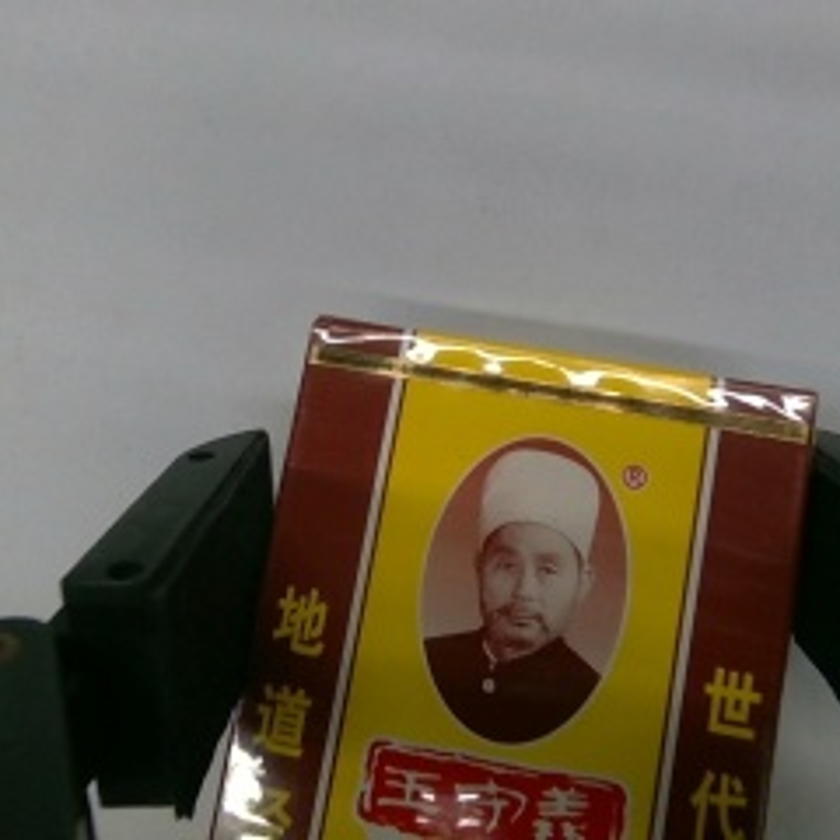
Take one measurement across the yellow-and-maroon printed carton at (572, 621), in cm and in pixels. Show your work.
Physical size ~ 5.5 cm
Endpoints: (267, 577), (787, 653)
Apparent size = sqrt((787 - 267)**2 + (653 - 577)**2) = 526 px
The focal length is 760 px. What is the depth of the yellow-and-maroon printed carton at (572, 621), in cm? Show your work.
Depth = focal length * physical size / apparent size = 760 * 5.5 / 526 = 7.9 cm
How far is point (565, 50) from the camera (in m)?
0.119
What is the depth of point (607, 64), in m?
0.118
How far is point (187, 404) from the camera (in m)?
0.116
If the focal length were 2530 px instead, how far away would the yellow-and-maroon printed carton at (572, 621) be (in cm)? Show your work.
Depth = focal length * physical size / apparent size = 2530 * 5.5 / 526 = 26.5 cm
